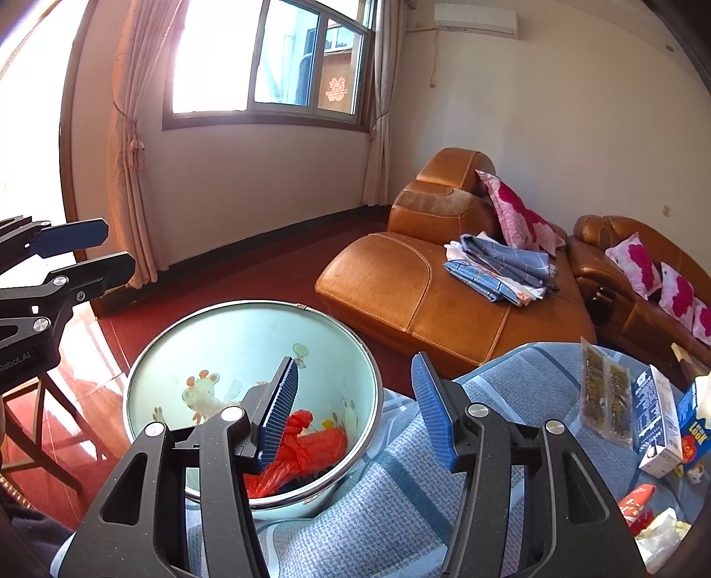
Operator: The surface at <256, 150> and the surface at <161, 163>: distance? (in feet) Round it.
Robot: 2 feet.
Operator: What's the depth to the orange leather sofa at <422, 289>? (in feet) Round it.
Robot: 3 feet.
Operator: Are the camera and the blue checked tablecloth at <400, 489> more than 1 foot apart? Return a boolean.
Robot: False
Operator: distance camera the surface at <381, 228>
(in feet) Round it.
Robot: 8 feet.
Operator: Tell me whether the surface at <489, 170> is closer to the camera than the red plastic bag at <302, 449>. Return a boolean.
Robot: False
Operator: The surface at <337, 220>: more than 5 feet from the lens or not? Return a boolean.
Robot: True
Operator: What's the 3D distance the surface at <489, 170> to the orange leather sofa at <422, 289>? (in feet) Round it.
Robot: 4 feet.
